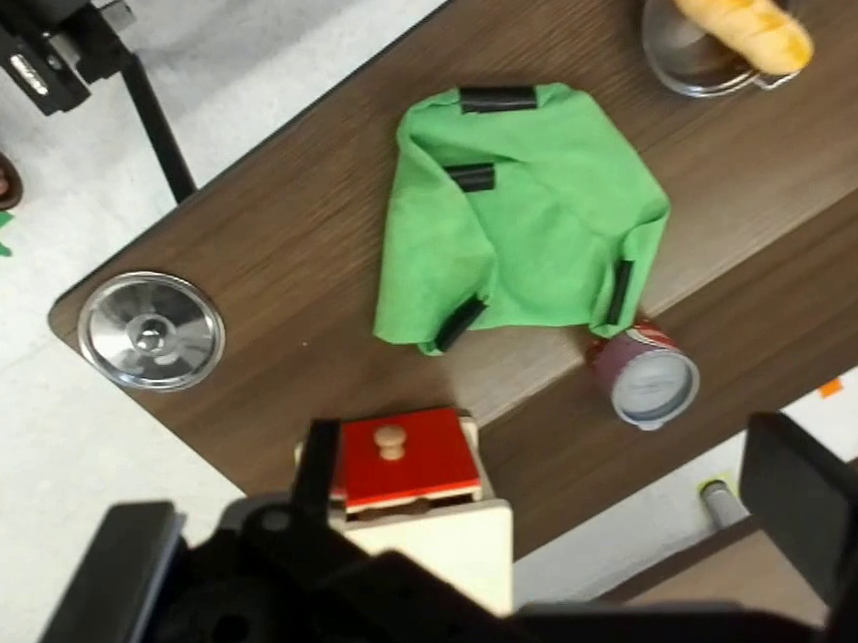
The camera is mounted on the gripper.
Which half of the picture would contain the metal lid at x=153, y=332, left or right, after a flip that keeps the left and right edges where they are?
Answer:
Left.
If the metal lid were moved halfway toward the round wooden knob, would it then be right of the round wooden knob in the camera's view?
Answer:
No.
